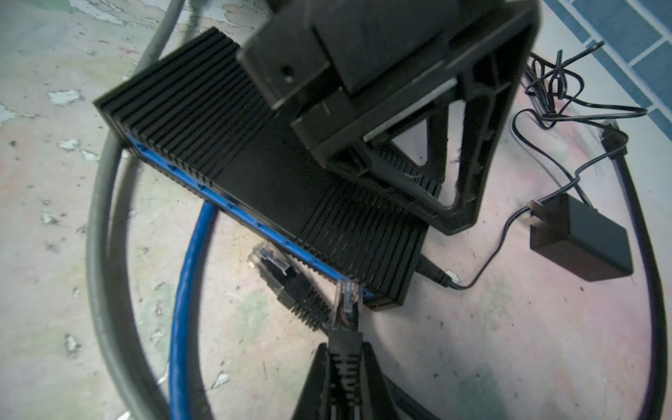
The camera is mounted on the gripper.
Operator: Estimate the distance from the camera to the spot at (95, 96). Give it in centimetres.
Robot: Approximately 12.4 cm
Operator: Estimate the distance from the camera to the spot at (391, 91). Give it in centimetres.
Robot: Approximately 6.1 cm
Operator: Estimate the distance from the camera to the spot at (200, 76). Give it in centimetres.
Robot: Approximately 11.1 cm
Operator: Estimate the distance from the camera to the spot at (526, 277). Give it in centimetres.
Robot: Approximately 15.5 cm
Operator: Estimate the distance from the camera to the spot at (111, 32). Give it in centimetres.
Robot: Approximately 14.0 cm
Operator: Estimate the distance from the camera to the spot at (541, 180). Give it in centimetres.
Robot: Approximately 19.7 cm
Operator: please estimate depth for the spot at (471, 329)
Give it in centimetres.
Robot: Approximately 13.1 cm
